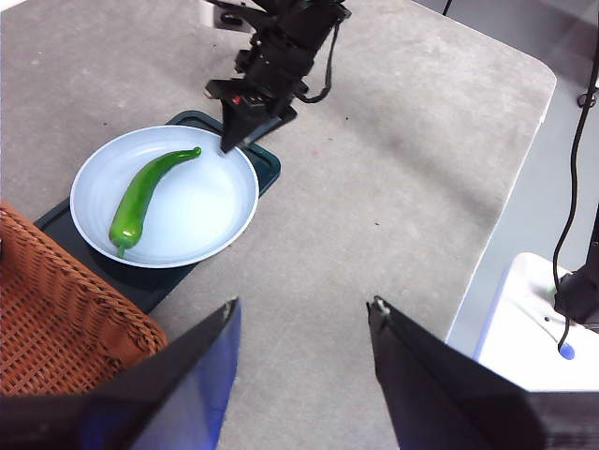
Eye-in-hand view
**ok so the tray at (267, 159) and the plate at (225, 240), which one is further away from the camera in this shot
[A] the plate
[B] the tray**
B

**ok so the spot at (89, 67) and the spot at (168, 328), which one is further away from the camera in this shot
[A] the spot at (89, 67)
[B] the spot at (168, 328)**
A

**ok so the pepper at (146, 196) and the basket at (65, 324), which one is further away from the camera in this shot
[A] the pepper
[B] the basket**
A

**ok so the spot at (265, 371) and the spot at (286, 207), which one is further away from the camera in this shot
[A] the spot at (286, 207)
[B] the spot at (265, 371)**
A

**ok so the spot at (43, 280) and the spot at (486, 126), which one is further away from the camera in this shot
[A] the spot at (486, 126)
[B] the spot at (43, 280)**
A

**camera to the spot at (151, 379) distance pls
[A] 8.3 centimetres
[B] 20.3 centimetres
[C] 13.0 centimetres
[D] 31.7 centimetres**
A

**How far apart are the tray at (267, 159) and the basket at (65, 324) in real space, point to point?
[A] 29.0 centimetres
[B] 14.7 centimetres**
A

